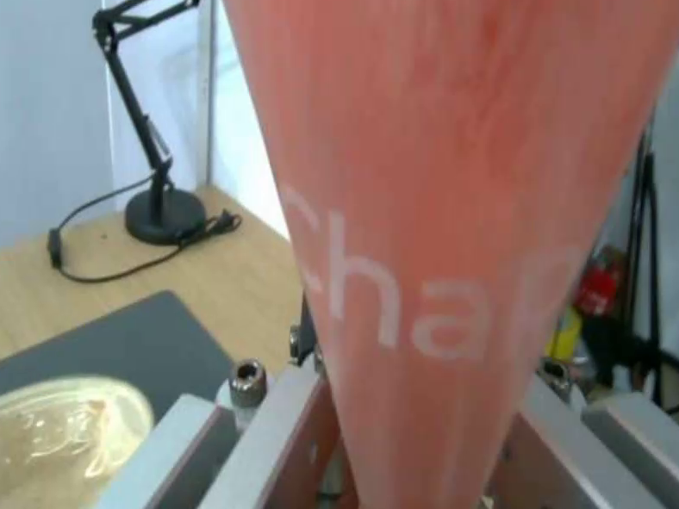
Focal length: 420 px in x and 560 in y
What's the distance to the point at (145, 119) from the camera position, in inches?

27.8 inches

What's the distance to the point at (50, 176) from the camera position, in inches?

40.5 inches

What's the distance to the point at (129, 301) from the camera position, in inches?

22.1 inches

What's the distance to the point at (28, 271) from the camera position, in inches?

22.2 inches

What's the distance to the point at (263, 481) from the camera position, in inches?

2.6 inches

